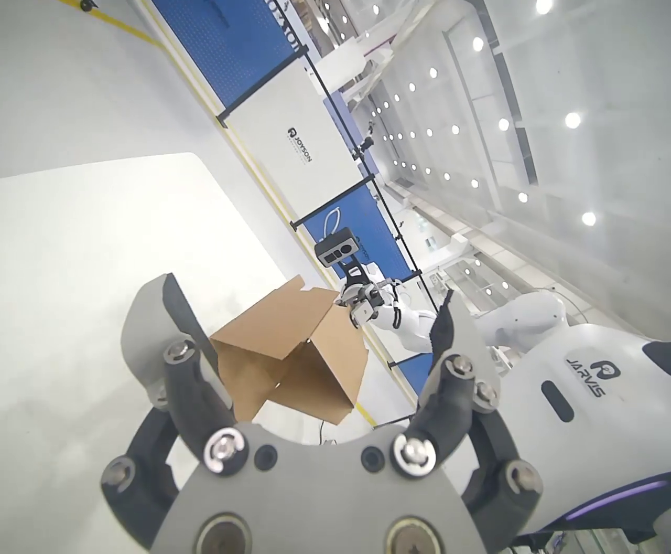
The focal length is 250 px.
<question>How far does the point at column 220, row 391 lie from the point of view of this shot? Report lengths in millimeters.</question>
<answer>Roughly 75 mm from the viewpoint.</answer>
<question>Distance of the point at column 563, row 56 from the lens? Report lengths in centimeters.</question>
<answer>311.6 cm from the camera.</answer>
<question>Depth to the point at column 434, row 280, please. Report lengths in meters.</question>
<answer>About 6.325 m from the camera.</answer>
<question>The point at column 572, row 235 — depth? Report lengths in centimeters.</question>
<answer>Maybe 443.9 cm.</answer>
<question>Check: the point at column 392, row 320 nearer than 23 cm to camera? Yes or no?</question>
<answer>No.</answer>
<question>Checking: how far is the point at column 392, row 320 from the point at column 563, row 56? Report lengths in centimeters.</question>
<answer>539.5 cm or so.</answer>
